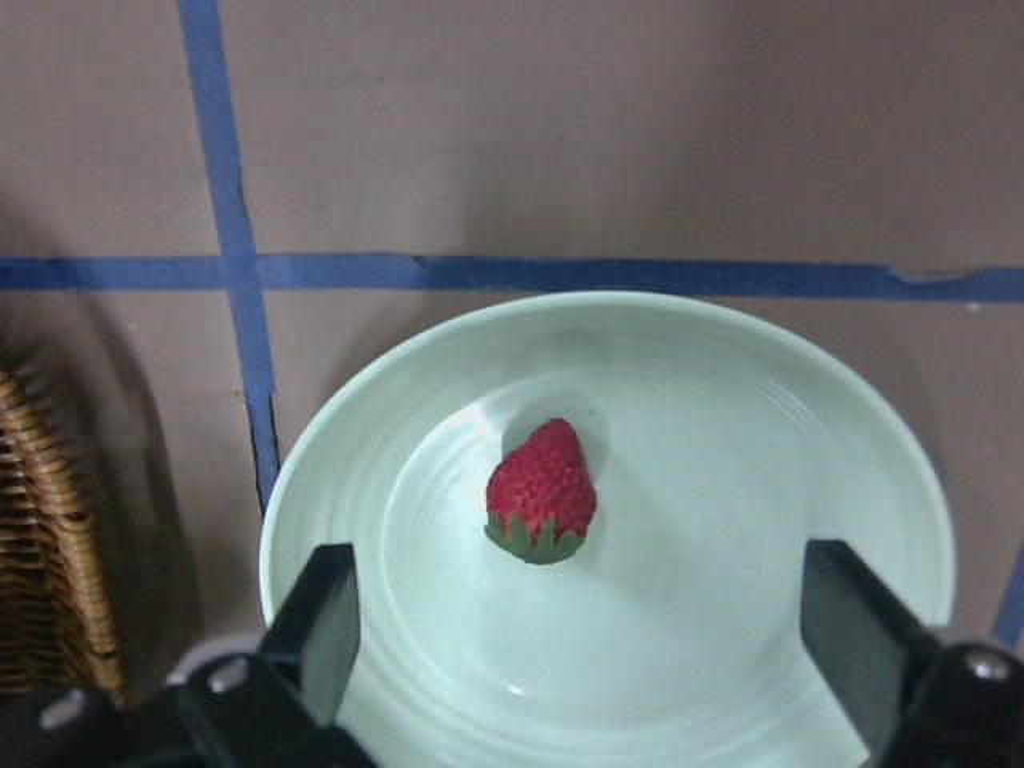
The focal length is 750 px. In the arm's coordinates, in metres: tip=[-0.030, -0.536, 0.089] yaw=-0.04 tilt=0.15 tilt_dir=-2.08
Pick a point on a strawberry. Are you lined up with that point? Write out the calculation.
Strawberry: at (541, 500)
Going straight down, the gripper lands at: (581, 481)
Gap right in the image ≈ -0.010 m
Gap up in the image ≈ -0.003 m
Image right, in the arm's axes = (cos(yaw), sin(yaw)) = (cos(-0.04), sin(-0.04)) = (0.999, -0.040)
Image up, in the arm's axes = (-sin(yaw), cos(yaw)) = (0.040, 0.999)
Move = gap right * image right + gap up * image up = -0.010 * (0.999, -0.040) + (-0.003) * (0.040, 0.999) = (-0.010, -0.003) m
Target = tip + move = (-0.030, -0.536) + (-0.010, -0.003) = (-0.040, -0.539) m
Distance to move = sqrt((-0.010)^2 + (-0.003)^2) = 0.010 m
Lined up (within 0.02 m)? 0.010 < 0.02, so yes
